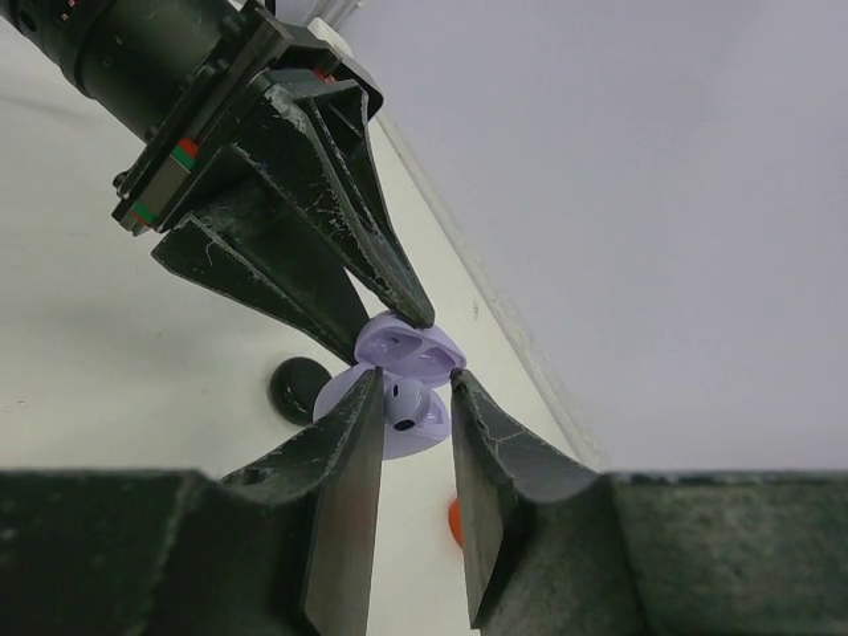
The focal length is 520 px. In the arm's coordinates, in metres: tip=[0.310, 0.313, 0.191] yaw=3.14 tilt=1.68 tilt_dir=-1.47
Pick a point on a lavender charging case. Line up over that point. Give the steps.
Lavender charging case: pixel (425, 357)
Spot straight below the gripper: (143, 564)
Error right in the image ≈ 0.010 m
Error up in the image ≈ 0.019 m
Image right, in the arm's axes = (cos(yaw), sin(yaw)) = (cos(3.14), sin(3.14)) = (-1.000, 0.002)
Image up, in the arm's axes = (-sin(yaw), cos(yaw)) = (-0.002, -1.000)
Move = error right · image right + error up · image up = 0.010 · (-1.000, 0.002) + 0.019 · (-0.002, -1.000) = (-0.010, -0.019) m
Goal = tip + move = (0.310, 0.313) + (-0.010, -0.019) = (0.300, 0.294) m
Length of the move = √((-0.010)² + (-0.019)²) = 0.021 m
Lined up already (within 0.02 m)? 0.021 ≥ 0.02, so no
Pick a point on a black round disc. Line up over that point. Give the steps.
Black round disc: pixel (296, 384)
Spot straight below the gripper: (143, 564)
Error right in the image ≈ 0.046 m
Error up in the image ≈ 0.123 m
Image right, in the arm's axes = (cos(yaw), sin(yaw)) = (cos(3.14), sin(3.14)) = (-1.000, 0.002)
Image up, in the arm's axes = (-sin(yaw), cos(yaw)) = (-0.002, -1.000)
Move = error right · image right + error up · image up = 0.046 · (-1.000, 0.002) + 0.123 · (-0.002, -1.000) = (-0.046, -0.123) m
Goal = tip + move = (0.310, 0.313) + (-0.046, -0.123) = (0.264, 0.190) m
Length of the move = √((-0.046)² + (-0.123)²) = 0.131 m
Lined up already (within 0.02 m)? 0.131 ≥ 0.02, so no
